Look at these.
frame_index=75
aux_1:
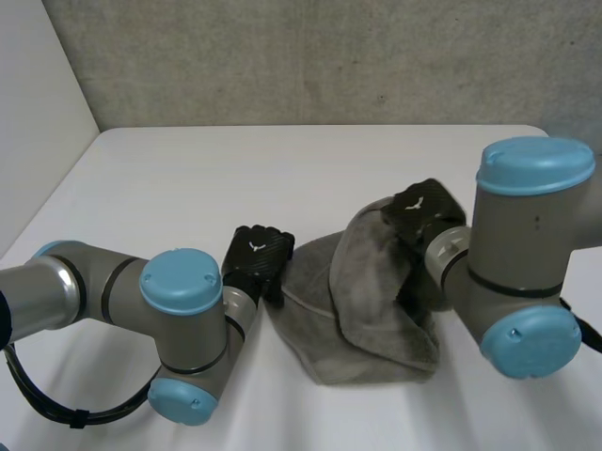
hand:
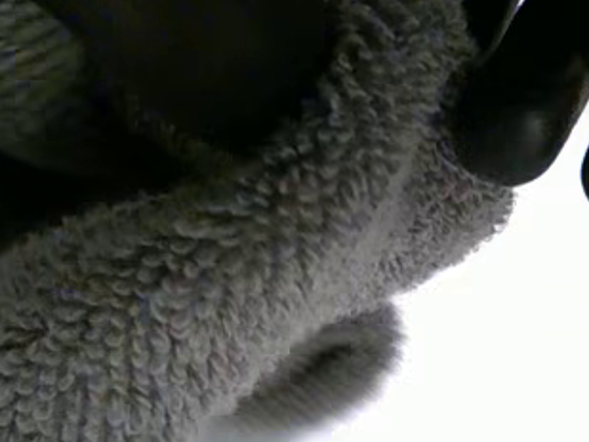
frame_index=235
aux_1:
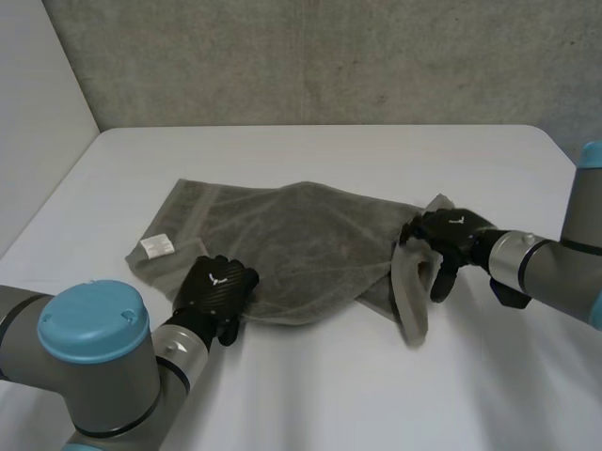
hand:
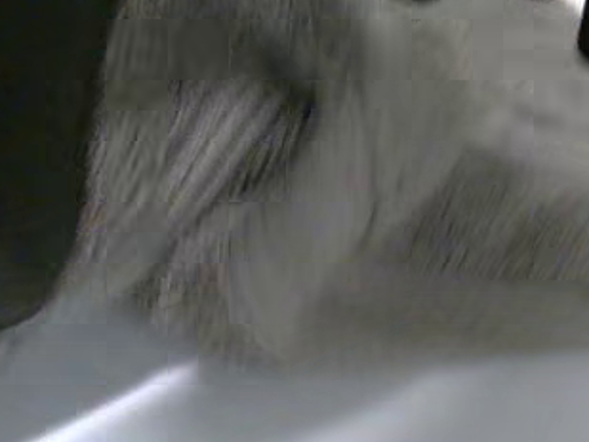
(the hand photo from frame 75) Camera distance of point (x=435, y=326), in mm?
309 millimetres
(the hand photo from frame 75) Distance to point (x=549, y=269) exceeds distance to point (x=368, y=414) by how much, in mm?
138 millimetres
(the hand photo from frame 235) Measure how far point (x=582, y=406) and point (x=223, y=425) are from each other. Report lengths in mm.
80 millimetres
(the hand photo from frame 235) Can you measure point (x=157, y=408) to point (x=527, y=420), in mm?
78 millimetres
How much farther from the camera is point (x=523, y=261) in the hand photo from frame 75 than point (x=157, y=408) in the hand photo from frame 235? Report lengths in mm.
231 millimetres
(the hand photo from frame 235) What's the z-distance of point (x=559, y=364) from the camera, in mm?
172 millimetres
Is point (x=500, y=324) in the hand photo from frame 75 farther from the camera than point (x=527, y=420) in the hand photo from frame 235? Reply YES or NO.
YES
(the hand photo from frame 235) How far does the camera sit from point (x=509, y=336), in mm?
176 millimetres
